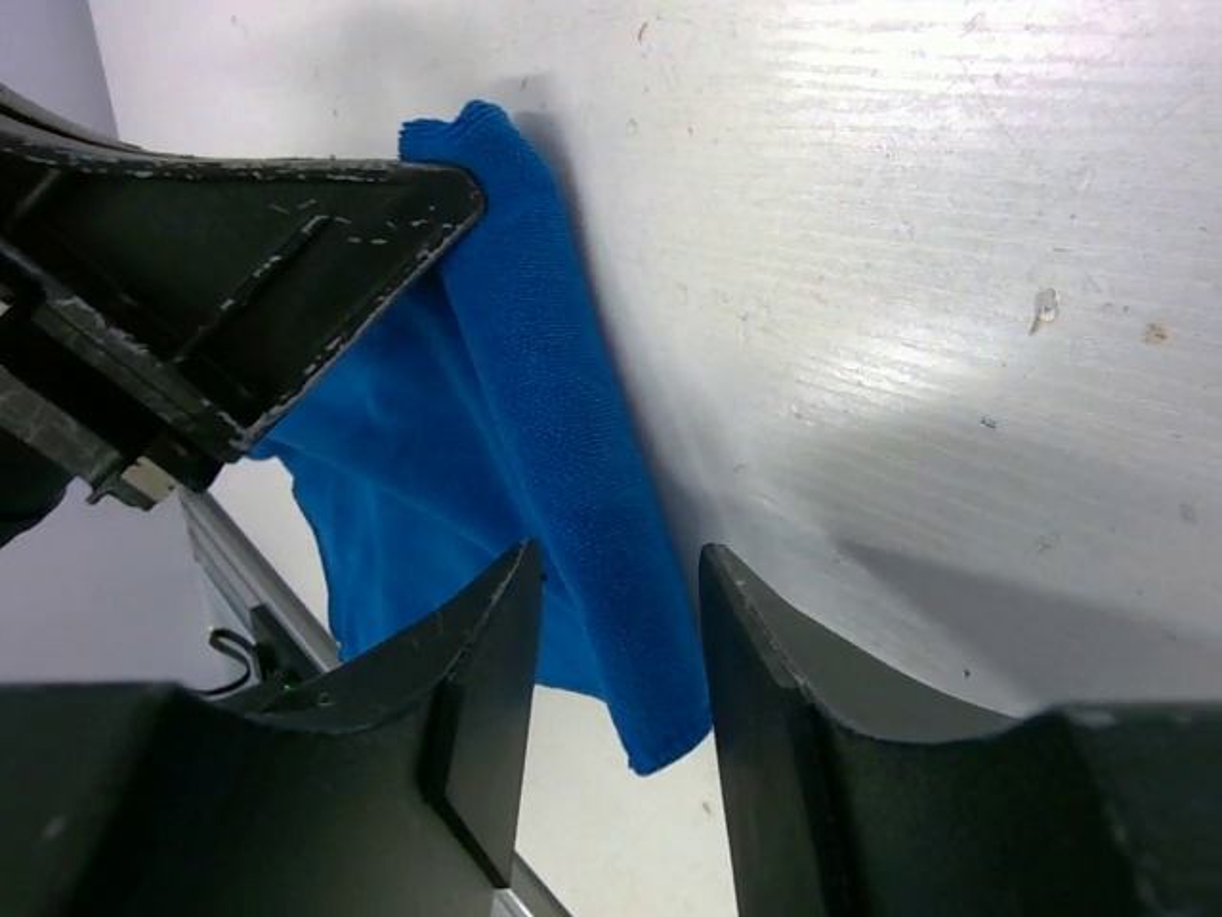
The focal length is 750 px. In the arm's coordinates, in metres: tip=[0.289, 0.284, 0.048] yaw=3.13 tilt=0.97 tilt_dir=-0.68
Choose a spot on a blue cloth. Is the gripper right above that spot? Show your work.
Blue cloth: pixel (468, 430)
Spot straight below the gripper: (744, 513)
Gap right in the picture ≈ -0.092 m
Gap up in the picture ≈ 0.003 m
Picture right, in the arm's axes = (cos(yaw), sin(yaw)) = (cos(3.13), sin(3.13)) = (-1.000, 0.012)
Picture up, in the arm's axes = (-sin(yaw), cos(yaw)) = (-0.012, -1.000)
Move = gap right × picture right + gap up × picture up = -0.092 × (-1.000, 0.012) + 0.003 × (-0.012, -1.000) = (0.092, -0.004) m
Goal = tip + move = (0.289, 0.284) + (0.092, -0.004) = (0.381, 0.280) m
Length of the move = √(0.092² + (-0.004)²) = 0.092 m
Lined up (within 0.02 m)? 0.092 ≥ 0.02, so no
